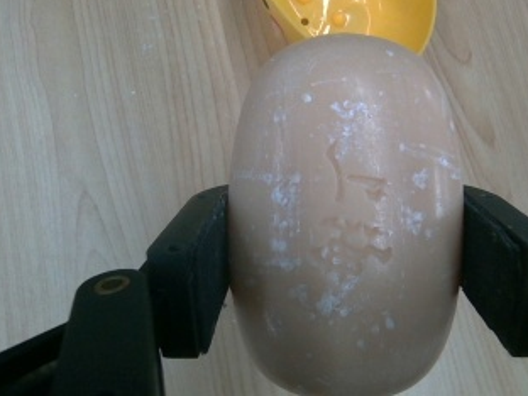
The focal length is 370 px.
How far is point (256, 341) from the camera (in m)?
0.076
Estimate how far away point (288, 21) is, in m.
0.161
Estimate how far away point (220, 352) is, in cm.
18.5
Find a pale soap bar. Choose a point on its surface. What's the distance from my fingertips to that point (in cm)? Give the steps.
Where the fingertips would meet: at (341, 214), depth: about 11.2 cm
Pale soap bar: at (347, 219), depth: about 6.9 cm
Ahead = object depth - fingertip depth = 6.9 - 11.2 = -4.3 cm
Right of the fingertips: about -0.2 cm
Down from the fingertips: about -0.2 cm
Distance = sqrt(ahead^2 + right^2 + down^2) = sqrt((-4.3)^2 + (-0.2)^2 + (-0.2)^2) = 4.3 cm
